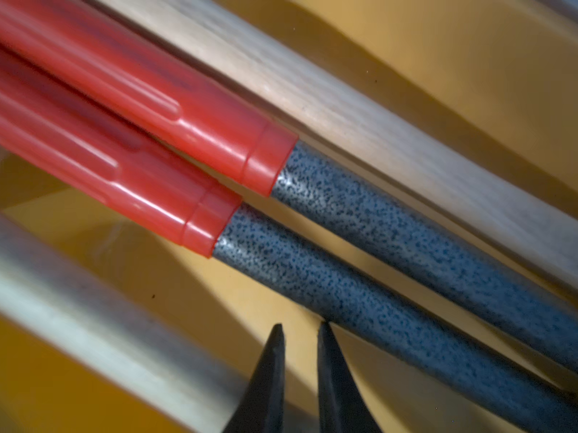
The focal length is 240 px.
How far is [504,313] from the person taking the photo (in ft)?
0.306

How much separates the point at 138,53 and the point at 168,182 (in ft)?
0.130

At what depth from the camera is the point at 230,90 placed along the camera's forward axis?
0.284 ft

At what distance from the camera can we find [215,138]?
8.2 cm

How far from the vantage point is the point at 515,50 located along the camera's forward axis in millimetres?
92

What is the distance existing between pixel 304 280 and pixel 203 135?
6.0 cm

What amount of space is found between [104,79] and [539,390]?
195 mm

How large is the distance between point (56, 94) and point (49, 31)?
18mm

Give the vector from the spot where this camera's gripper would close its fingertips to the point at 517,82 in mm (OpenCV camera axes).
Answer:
(92, -100, 1)

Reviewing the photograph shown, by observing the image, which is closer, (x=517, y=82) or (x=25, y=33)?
(x=25, y=33)

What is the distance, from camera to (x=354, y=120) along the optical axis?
84mm

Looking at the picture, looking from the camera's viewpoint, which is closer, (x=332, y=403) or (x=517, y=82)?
(x=332, y=403)

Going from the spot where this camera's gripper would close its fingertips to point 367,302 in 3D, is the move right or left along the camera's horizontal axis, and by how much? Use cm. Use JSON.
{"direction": "right", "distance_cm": 2.8}

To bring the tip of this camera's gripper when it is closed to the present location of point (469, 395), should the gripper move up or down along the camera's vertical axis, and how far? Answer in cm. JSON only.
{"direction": "down", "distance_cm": 2.0}

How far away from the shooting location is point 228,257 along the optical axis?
90 millimetres

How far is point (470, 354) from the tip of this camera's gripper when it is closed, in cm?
7.0

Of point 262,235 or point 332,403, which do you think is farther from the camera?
point 262,235

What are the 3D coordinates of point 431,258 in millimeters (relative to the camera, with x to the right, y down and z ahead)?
(54, 14, 91)

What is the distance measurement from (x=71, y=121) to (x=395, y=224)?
0.386ft

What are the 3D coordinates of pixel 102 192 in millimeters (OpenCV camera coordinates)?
(-65, -8, 86)

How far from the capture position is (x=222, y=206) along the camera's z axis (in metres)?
0.088

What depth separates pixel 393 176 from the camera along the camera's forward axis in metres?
0.091

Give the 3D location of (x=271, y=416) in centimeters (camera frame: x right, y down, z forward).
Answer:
(-0.5, 5.3, 7.0)

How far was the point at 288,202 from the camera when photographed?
0.091 m

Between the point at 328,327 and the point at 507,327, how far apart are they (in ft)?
0.236
